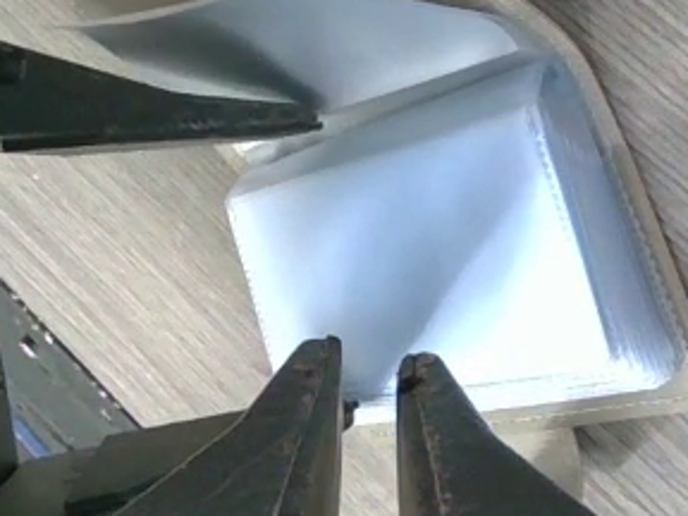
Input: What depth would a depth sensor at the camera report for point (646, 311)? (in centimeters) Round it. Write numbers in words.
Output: twenty-one centimetres
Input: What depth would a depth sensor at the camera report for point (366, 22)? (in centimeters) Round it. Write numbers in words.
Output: twenty centimetres
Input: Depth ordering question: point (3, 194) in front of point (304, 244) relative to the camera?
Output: no
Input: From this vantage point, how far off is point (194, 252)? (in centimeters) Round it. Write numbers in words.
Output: thirty centimetres
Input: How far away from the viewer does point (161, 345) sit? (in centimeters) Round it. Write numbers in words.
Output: thirty-three centimetres
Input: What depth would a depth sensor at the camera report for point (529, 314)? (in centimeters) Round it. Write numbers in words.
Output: twenty-one centimetres
